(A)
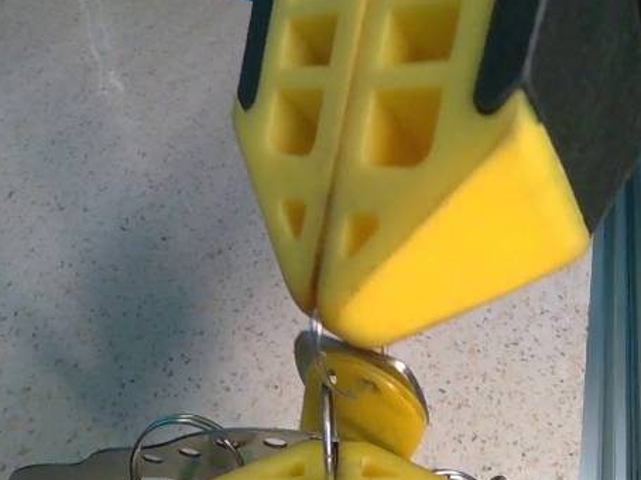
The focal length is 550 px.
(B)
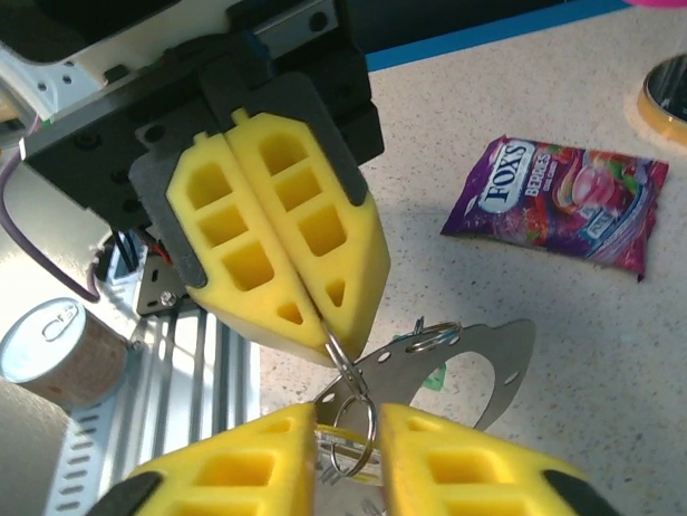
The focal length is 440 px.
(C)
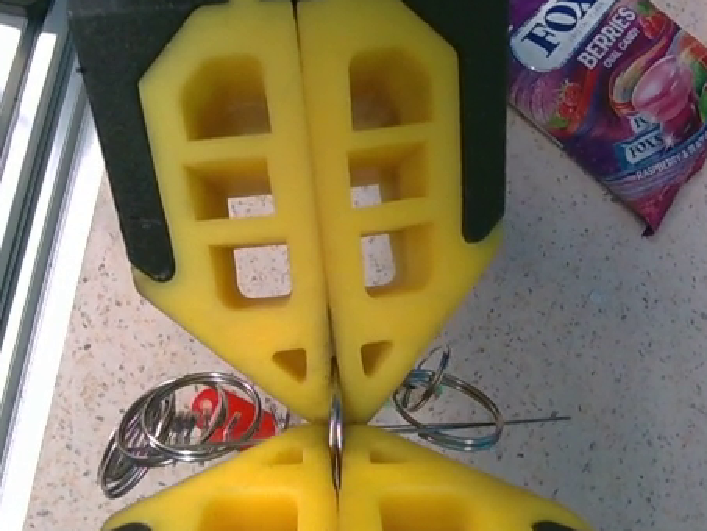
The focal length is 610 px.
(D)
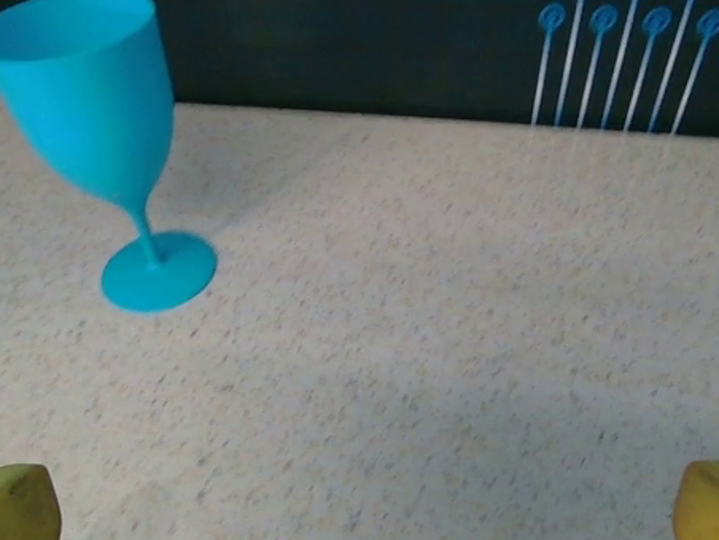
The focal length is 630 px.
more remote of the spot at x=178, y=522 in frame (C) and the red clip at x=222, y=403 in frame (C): the red clip at x=222, y=403 in frame (C)
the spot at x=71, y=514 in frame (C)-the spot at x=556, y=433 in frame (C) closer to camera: the spot at x=71, y=514 in frame (C)
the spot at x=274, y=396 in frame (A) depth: 0.303 m
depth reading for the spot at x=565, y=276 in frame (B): 0.361 m
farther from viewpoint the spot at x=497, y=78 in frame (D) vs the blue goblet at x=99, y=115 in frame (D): the spot at x=497, y=78 in frame (D)
